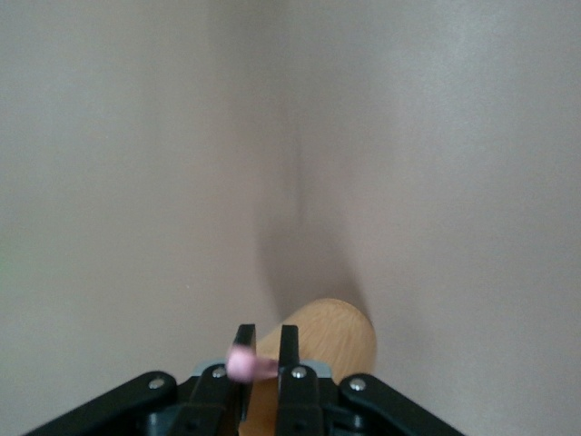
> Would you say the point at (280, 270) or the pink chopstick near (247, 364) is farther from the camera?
The point at (280, 270)
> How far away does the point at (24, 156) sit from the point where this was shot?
Approximately 41.2 centimetres
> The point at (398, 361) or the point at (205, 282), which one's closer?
The point at (398, 361)
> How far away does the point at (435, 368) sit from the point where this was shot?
Approximately 27.1 centimetres
